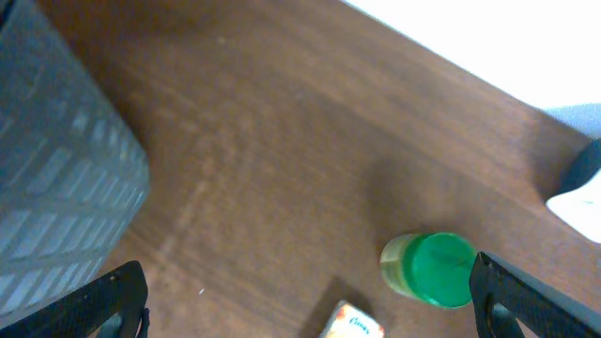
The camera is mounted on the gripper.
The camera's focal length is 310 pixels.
Give the distance from the end effector fingertips to the grey slatted basket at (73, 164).
A. 0.074 metres
B. 0.161 metres
B. 0.161 metres
